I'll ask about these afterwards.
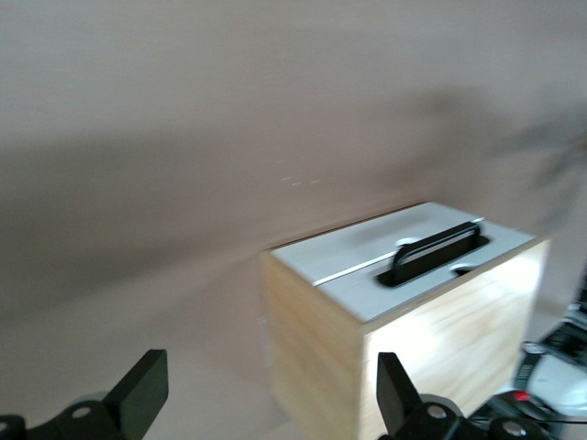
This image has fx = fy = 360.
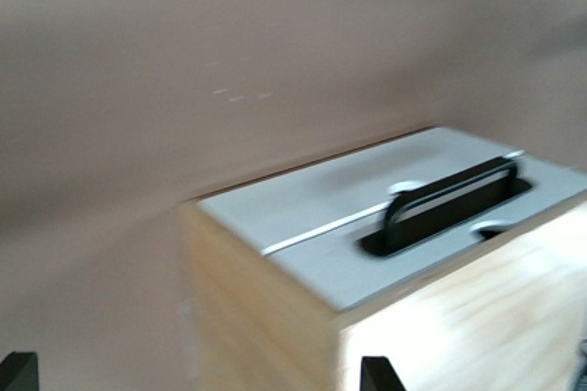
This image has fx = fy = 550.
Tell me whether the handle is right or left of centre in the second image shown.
Right.

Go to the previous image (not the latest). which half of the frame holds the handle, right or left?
Right.

